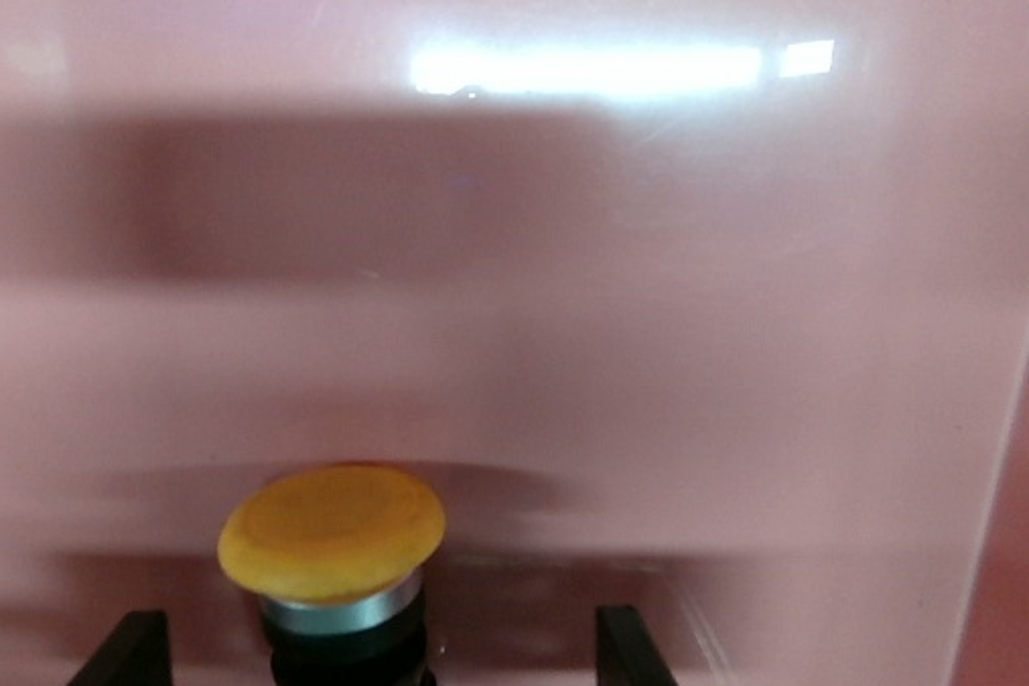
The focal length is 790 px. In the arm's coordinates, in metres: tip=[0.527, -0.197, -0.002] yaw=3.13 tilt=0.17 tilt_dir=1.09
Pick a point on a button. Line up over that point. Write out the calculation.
Button: at (335, 567)
Going straight down, the gripper lands at: (385, 642)
Gap right in the picture ≈ -0.004 m
Gap up in the picture ≈ 0.032 m
Picture right, in the arm's axes = (cos(yaw), sin(yaw)) = (cos(3.13), sin(3.13)) = (-1.000, 0.012)
Picture up, in the arm's axes = (-sin(yaw), cos(yaw)) = (-0.012, -1.000)
Move = gap right · picture right + gap up · picture up = -0.004 · (-1.000, 0.012) + 0.032 · (-0.012, -1.000) = (0.004, -0.032) m
New position = tip + move = (0.527, -0.197) + (0.004, -0.032) = (0.531, -0.229) m
Length of the move = √(0.004² + (-0.032)²) = 0.032 m
Already lined up (within 0.02 m)? 0.032 ≥ 0.02, so no
